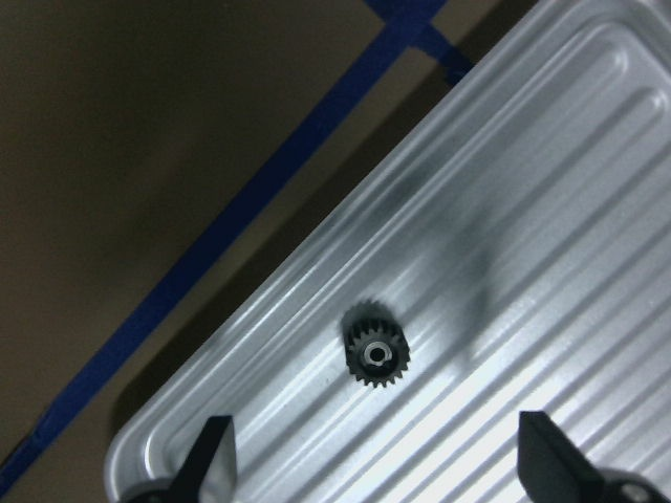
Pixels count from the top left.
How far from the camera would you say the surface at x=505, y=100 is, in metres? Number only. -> 0.162
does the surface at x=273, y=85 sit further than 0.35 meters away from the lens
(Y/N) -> N.
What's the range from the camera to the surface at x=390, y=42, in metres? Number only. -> 0.162
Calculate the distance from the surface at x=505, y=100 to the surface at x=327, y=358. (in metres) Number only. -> 0.108
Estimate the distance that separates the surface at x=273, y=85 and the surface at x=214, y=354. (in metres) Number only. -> 0.096
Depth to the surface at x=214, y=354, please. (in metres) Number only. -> 0.174
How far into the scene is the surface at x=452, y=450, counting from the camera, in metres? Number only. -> 0.178
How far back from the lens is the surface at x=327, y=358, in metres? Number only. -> 0.174
